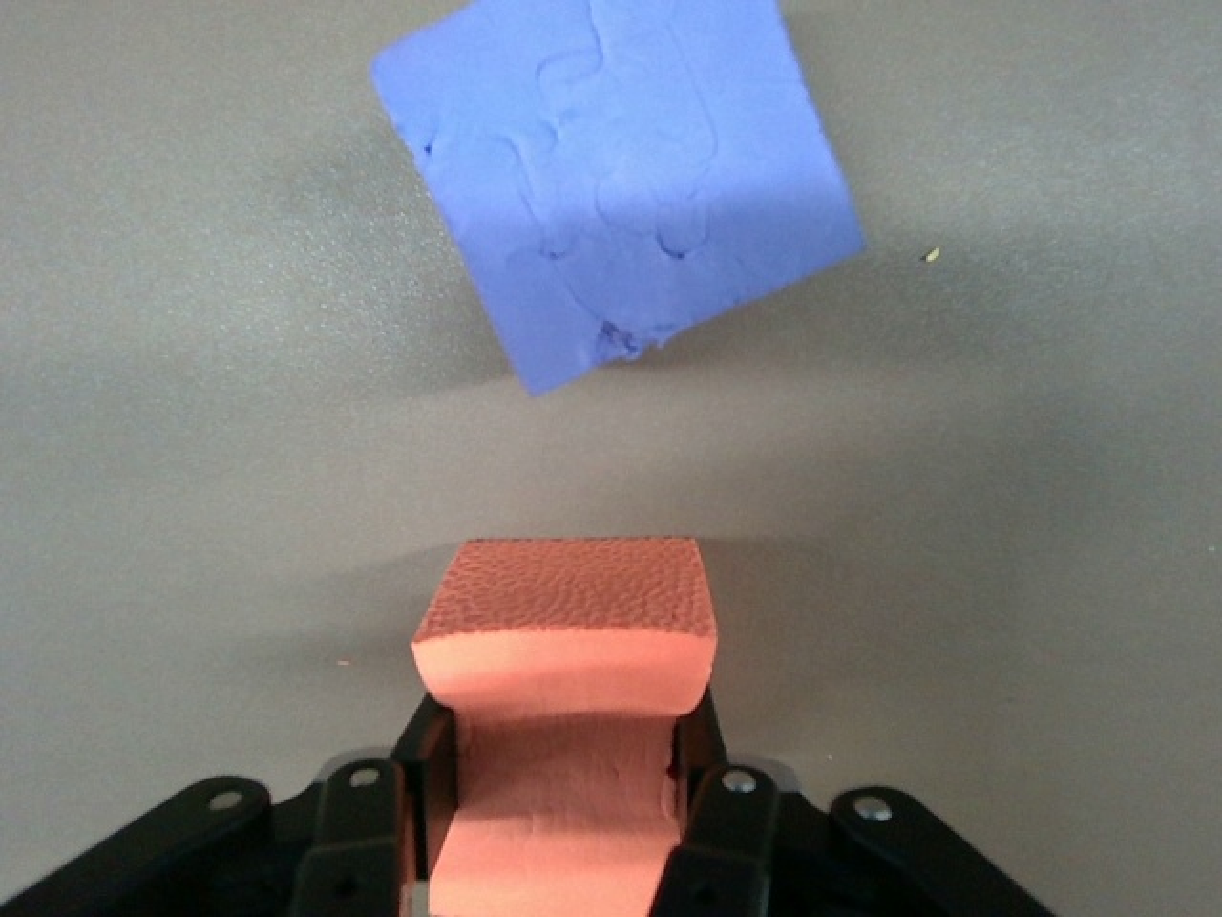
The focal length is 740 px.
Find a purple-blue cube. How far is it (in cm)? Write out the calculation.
Location: (617, 172)
Edge pixels: (447, 228), (799, 65)
Size in pixels = sqrt((799 - 447)**2 + (228 - 65)**2) = 388 px
Real size ~ 5.9 cm
Distance = focal length * real size / size in pixels = 740 * 5.9 / 388 = 11.3 cm
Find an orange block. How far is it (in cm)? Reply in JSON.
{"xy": [566, 621], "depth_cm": 13.7}
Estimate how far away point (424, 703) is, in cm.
14.5
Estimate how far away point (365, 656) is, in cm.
19.8
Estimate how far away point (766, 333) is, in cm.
18.0
